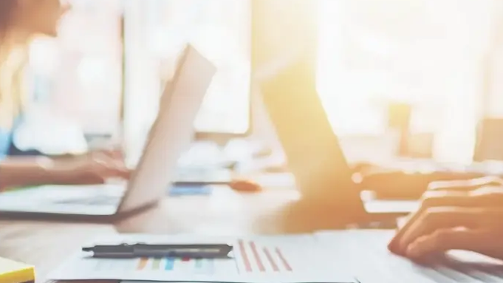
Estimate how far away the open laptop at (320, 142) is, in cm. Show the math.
Edges: (272, 74), (366, 220)
Actual span parallel to the image plane ~ 30.1 cm
Span in the image = sqrt((366 - 272)**2 + (220 - 74)**2) = 174 px
Focal length ~ 610 px
Distance = focal length * actual span / span in the image = 610 * 30.1 / 174 = 105.5 cm
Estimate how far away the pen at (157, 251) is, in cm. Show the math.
Edges: (81, 250), (232, 250)
Actual span parallel to the image plane ~ 15.9 cm
Span in the image = 232 - 81 = 151 px
Distance = focal length * actual span / span in the image = 610 * 15.9 / 151 = 64.2 cm
